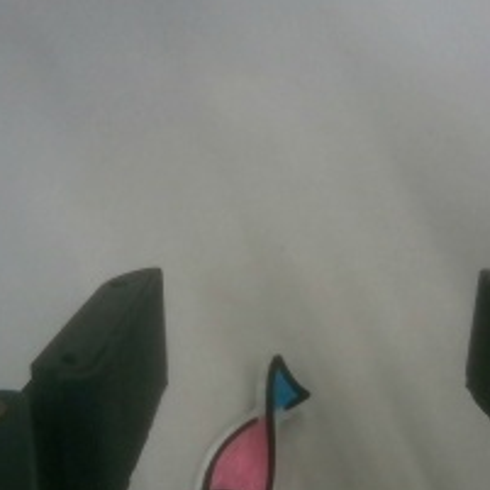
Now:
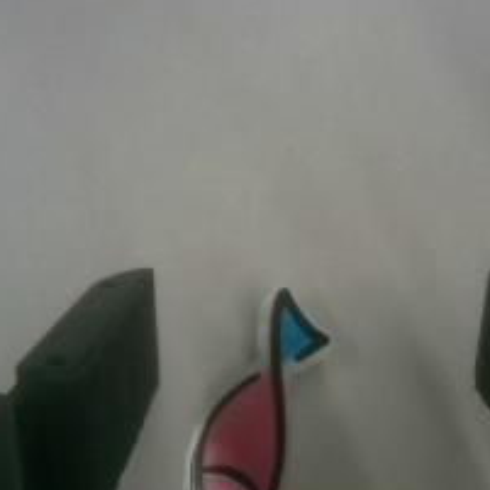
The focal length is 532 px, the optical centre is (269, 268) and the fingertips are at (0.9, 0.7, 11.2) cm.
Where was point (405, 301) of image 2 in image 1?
[367, 369]
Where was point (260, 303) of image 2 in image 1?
[259, 365]
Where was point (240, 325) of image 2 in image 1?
[242, 382]
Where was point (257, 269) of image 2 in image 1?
[254, 341]
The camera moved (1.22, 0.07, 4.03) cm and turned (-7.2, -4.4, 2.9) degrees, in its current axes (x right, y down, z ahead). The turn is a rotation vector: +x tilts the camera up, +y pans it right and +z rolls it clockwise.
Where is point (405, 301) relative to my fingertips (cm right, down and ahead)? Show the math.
Match in image 1: (367, 369)
Lens distortion: small
With the camera's turn undone = (367, 369) rotated by (7.2, 4.4, -2.9) degrees = (411, 296)
Disparity in x = 411 - 405 = 6 px, too small to triangulate
Estimated depth ≈ 12.9 cm
Right of the camera = (x - centre x) · depth / focal length = (405 - 269) · 12.9 / 532 = 3.3 cm
Down from the camera = (y - centre y) · depth / focal length = (301 - 268) · 12.9 / 532 = 0.8 cm
Offset = (right, down, depth) - fingertips = (3.3, 0.8, 12.9) - (0.9, 0.7, 11.2) = (2.4, 0.1, 1.7) cm
Would the fingertips close on that exact spot? no
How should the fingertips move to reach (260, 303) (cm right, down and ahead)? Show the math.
Match in image 1: (259, 365)
Lens distortion: small
With the camera's turn undone = (259, 365) rotated by (7.2, 4.4, -2.9) degrees = (303, 297)
Disparity in x = 303 - 260 = 43 px
Pixels from centre = 303 - 269 = 34 px
Depth = (focal length · move right - pixels from centre · move ahead) / disparity = (532 · 1.22 - 34 · 4.03) / 43 = (649.04 - 137.02) / 43 = 512.02 / 43 = 11.9 cm
Right of the camera = (x - centre x) · depth / focal length = (260 - 269) · 11.9 / 532 = -0.2 cm
Down from the camera = (y - centre y) · depth / focal length = (303 - 268) · 11.9 / 532 = 0.8 cm
Offset = (right, down, depth) - fingertips = (-0.2, 0.8, 11.9) - (0.9, 0.7, 11.2) = (-1.1, 0.1, 0.7) cm
Would the fingertips close on that exact spot? maybe
